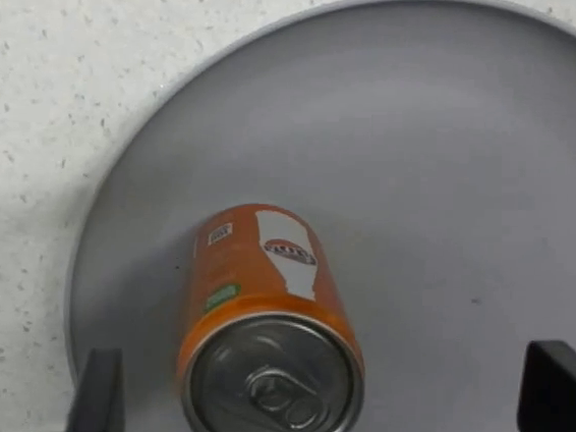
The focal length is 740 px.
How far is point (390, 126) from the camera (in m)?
0.290
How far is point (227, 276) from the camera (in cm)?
23.6
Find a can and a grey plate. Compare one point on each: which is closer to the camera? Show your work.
Can: at (269, 362), depth ≈ 21.5 cm
Grey plate: at (422, 117), depth ≈ 28.8 cm
Comparison: 21.5 < 28.8
Answer: can
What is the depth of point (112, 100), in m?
0.288
